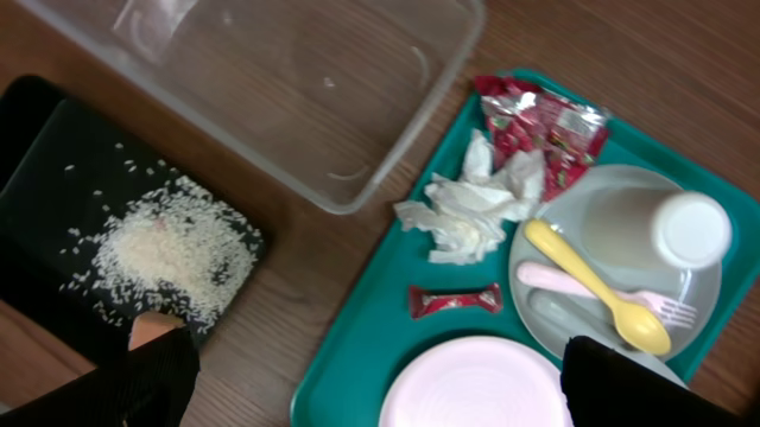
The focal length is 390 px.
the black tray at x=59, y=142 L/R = left
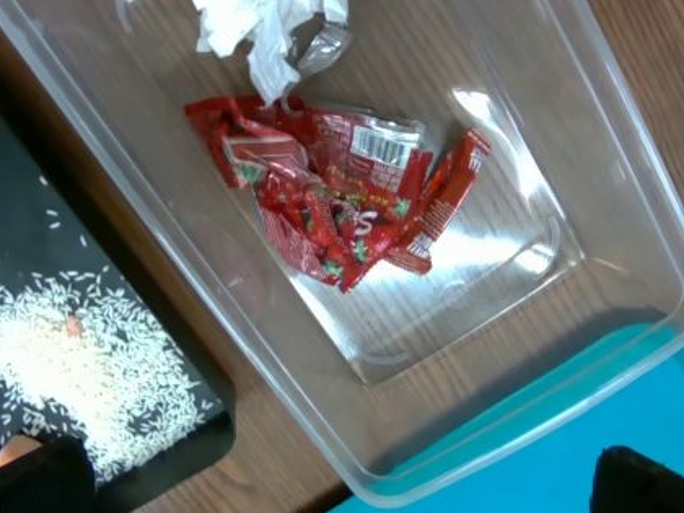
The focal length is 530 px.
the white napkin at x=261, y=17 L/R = left
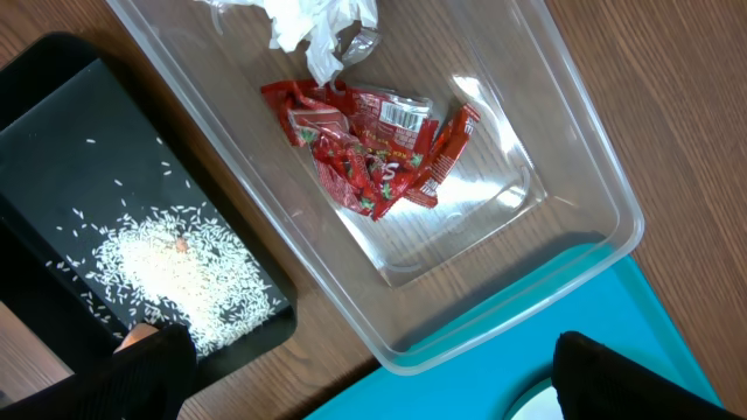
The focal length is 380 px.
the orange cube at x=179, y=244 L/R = left
